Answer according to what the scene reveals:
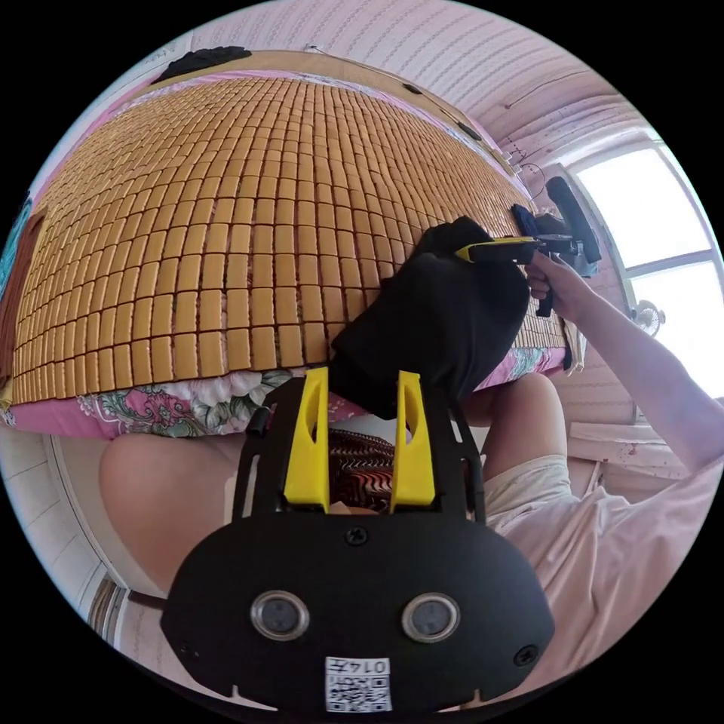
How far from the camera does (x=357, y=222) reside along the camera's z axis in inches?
9.58

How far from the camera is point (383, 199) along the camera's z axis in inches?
10.59

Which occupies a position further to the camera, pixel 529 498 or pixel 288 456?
pixel 529 498

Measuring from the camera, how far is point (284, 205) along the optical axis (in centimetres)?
20.1

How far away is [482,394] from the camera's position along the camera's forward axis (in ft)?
1.721

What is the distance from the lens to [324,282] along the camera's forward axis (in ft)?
0.719

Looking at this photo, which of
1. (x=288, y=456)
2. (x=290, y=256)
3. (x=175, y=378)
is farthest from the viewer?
(x=290, y=256)

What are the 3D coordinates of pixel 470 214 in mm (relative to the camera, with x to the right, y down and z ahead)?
(248, -364, 384)

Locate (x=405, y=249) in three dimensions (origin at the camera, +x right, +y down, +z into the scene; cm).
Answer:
(5.7, -17.2, 27.4)

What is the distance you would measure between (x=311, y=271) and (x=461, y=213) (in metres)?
0.392

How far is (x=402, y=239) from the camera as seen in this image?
0.274m

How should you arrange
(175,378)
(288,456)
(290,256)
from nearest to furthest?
(288,456)
(175,378)
(290,256)

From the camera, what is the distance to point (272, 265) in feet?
0.644

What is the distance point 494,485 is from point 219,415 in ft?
1.456

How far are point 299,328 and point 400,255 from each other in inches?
6.94

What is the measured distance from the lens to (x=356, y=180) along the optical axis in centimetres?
25.0

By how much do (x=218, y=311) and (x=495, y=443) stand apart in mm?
534

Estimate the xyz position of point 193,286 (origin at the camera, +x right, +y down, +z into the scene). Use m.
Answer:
(-0.168, -0.080, 0.157)

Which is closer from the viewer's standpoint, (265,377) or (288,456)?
(288,456)

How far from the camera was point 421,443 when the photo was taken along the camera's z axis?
0.256ft

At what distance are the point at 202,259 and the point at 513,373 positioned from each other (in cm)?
59.5

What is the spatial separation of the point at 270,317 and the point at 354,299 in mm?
96

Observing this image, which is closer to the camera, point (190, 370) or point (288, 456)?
point (288, 456)
